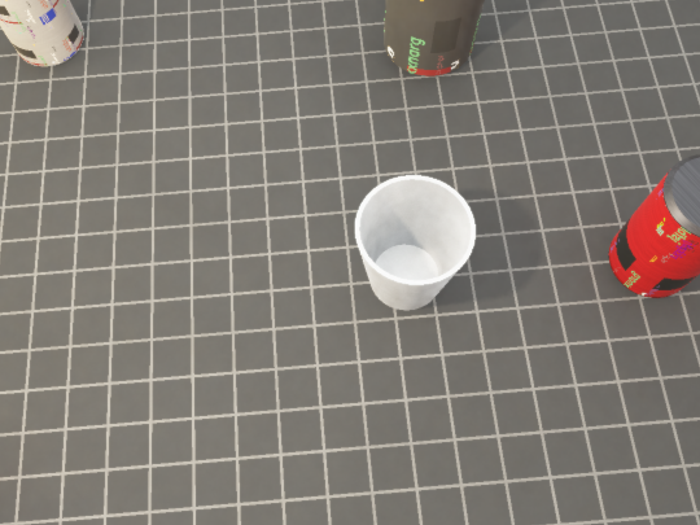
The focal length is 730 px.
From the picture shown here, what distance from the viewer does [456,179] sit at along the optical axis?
2.105ft

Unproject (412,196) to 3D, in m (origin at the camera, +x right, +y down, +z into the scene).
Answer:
(0.047, -0.050, 0.553)

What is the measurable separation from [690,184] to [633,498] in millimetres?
230

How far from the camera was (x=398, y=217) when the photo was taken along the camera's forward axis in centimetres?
57.6

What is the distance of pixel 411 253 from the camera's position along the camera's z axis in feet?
2.005

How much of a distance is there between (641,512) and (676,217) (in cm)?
21.6

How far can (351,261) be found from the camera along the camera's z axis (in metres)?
0.613

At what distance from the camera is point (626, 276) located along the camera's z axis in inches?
23.19

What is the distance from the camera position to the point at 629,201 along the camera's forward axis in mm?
634

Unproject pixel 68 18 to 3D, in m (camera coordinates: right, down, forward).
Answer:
(-0.258, -0.223, 0.657)

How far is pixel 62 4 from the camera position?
0.643m

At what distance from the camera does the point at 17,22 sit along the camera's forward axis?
62.4cm
